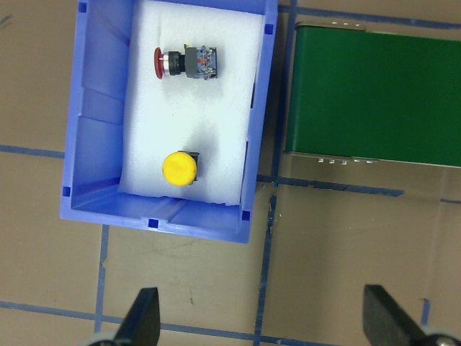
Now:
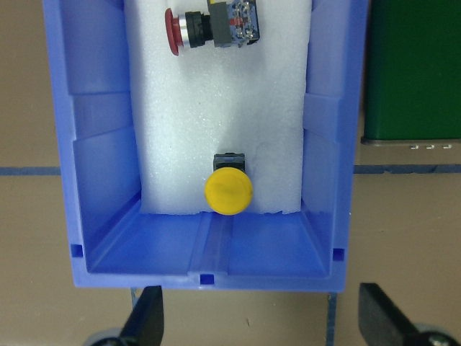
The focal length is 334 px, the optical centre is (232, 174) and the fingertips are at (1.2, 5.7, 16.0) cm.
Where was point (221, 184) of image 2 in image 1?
[174, 161]
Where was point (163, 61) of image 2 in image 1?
[151, 83]
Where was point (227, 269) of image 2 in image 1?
[169, 219]
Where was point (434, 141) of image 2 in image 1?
[331, 156]
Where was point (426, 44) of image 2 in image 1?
[326, 88]
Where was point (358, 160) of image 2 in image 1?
[288, 173]
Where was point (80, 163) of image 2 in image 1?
[80, 132]
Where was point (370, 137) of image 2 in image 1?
[289, 149]
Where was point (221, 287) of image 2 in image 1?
[162, 230]
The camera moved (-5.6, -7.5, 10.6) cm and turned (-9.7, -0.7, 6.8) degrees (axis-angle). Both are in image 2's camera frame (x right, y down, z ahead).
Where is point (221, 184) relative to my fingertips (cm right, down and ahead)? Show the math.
In image 1: (174, 161)
Lens distortion: small
Corrected for the turn = (174, 161) rotated by (9.7, 0.7, -6.8) degrees = (173, 111)
Parallax in y = 111 - 184 = -73 px
Pixels from centre = 111 - 174 = -63 px
Depth = (focal length × move down - pixels from centre × move ahead) / parallax = (334 × (-7.5) - (-63) × 10.6) / (-73) = (-2505 - (-667.8)) / (-73) = -1837.2 / (-73) = 25.2 cm
Right of the camera = (x - centre x) × depth / focal length = (221 - 232) × 25.2 / 334 = -0.8 cm
Down from the camera = (y - centre y) × depth / focal length = (184 - 174) × 25.2 / 334 = 0.8 cm
From the fingertips = (right, down, depth) - fingertips = (-0.8, 0.8, 25.2) - (1.2, 5.7, 16.0) = (-2.0, -4.9, 9.2) cm
If I closed now, would that point be between the fingertips? no
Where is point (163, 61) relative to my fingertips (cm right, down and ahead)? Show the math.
In image 1: (151, 83)
Lens distortion: small
Corrected for the turn = (151, 83) rotated by (9.7, 0.7, -6.8) degrees = (136, 30)
Parallax in y = 30 - 61 = -31 px
Pixels from centre = 30 - 174 = -144 px
Depth = (focal length × move down - pixels from centre × move ahead) / parallax = (334 × (-7.5) - (-144) × 10.6) / (-31) = (-2505 - (-1526.4)) / (-31) = -978.6 / (-31) = 31.6 cm
Right of the camera = (x - centre x) × depth / focal length = (163 - 232) × 31.6 / 334 = -6.5 cm
Down from the camera = (y - centre y) × depth / focal length = (61 - 174) × 31.6 / 334 = -10.7 cm
From the fingertips = (right, down, depth) - fingertips = (-6.5, -10.7, 31.6) - (1.2, 5.7, 16.0) = (-7.7, -16.4, 15.6) cm
If I closed now, would that point be between the fingertips? no
